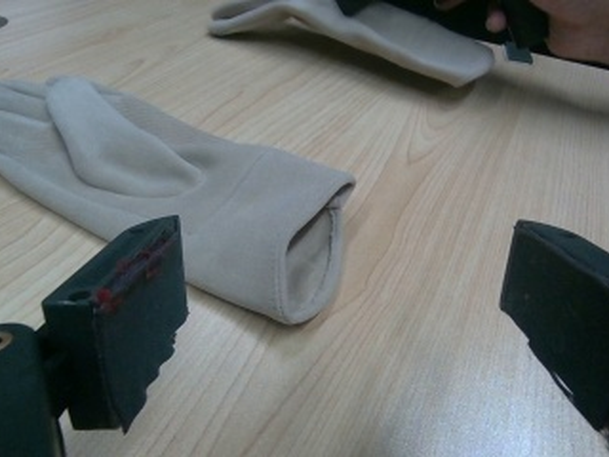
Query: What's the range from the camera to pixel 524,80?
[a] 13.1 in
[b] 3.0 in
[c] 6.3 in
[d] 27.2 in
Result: a
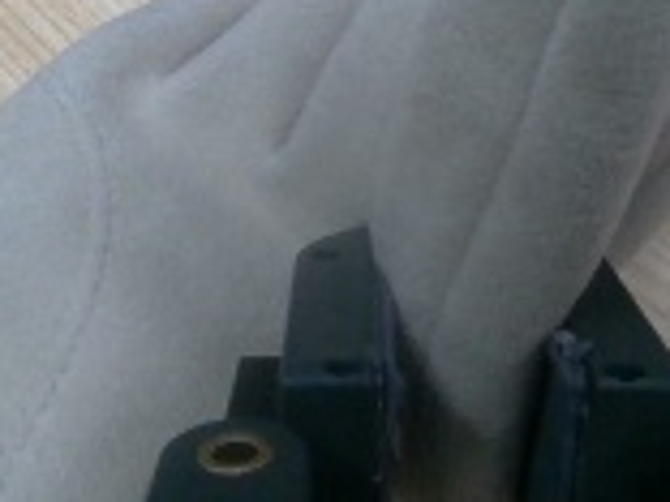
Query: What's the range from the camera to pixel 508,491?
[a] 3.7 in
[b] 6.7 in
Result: a
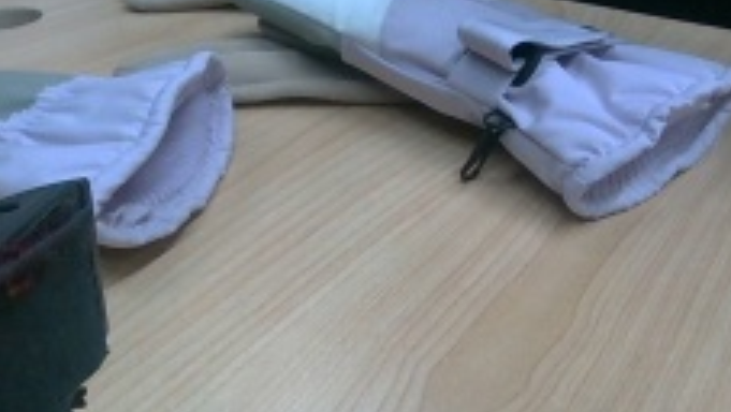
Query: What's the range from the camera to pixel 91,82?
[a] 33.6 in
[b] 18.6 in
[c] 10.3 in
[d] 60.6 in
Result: c
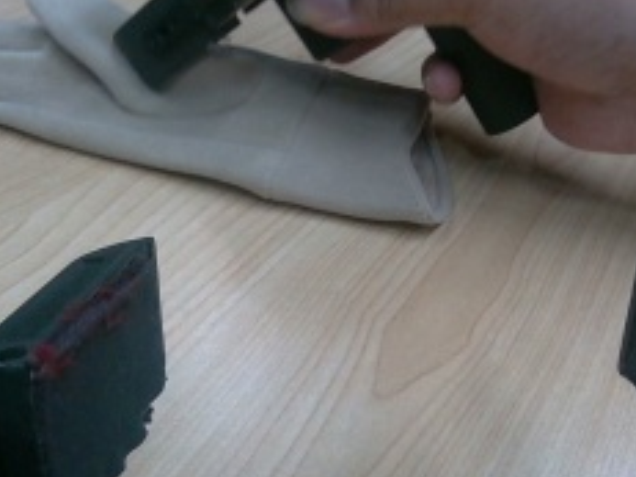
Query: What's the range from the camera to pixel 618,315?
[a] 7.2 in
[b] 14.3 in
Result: a
